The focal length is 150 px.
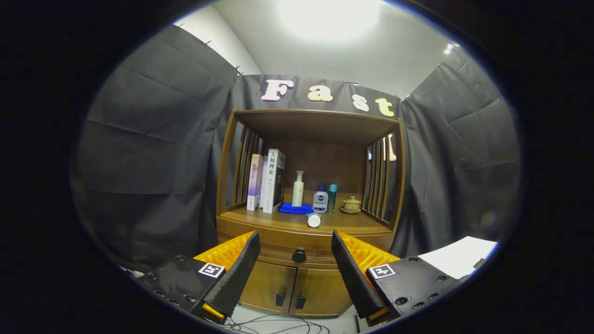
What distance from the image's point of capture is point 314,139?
70.5 cm

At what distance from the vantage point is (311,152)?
2.496 feet

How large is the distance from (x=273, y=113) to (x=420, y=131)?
4.583 feet

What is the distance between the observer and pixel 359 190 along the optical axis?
0.729 metres

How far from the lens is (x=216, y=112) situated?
98.9cm

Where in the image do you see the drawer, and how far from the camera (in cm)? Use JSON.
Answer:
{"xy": [278, 243], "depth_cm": 37.8}

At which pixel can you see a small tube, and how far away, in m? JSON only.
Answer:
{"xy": [313, 219], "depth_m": 0.409}

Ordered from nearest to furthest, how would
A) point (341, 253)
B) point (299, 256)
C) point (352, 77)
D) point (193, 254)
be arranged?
point (341, 253) → point (299, 256) → point (193, 254) → point (352, 77)

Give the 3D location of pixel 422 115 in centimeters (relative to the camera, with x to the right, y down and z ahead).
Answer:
(120.5, -65.5, 103.4)

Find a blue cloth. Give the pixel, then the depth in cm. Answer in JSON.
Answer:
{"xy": [295, 208], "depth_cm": 58.1}

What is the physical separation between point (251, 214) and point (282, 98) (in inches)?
48.19

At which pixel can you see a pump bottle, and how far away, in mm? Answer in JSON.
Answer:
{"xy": [298, 188], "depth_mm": 643}

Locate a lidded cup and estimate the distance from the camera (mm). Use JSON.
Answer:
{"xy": [351, 204], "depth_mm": 617}

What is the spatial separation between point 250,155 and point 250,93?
950mm

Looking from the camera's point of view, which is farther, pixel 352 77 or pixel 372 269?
pixel 352 77

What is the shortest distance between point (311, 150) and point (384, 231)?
0.553m

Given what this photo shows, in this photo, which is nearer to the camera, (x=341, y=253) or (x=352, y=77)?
(x=341, y=253)

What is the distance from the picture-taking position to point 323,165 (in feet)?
2.468

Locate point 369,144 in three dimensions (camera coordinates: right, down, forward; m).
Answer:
(0.330, -0.160, 0.676)

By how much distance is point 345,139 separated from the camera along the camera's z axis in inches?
25.40

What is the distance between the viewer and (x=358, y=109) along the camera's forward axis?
4.251ft

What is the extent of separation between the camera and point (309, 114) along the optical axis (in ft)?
1.429

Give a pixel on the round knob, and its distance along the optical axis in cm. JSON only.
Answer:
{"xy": [298, 255], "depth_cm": 34.2}
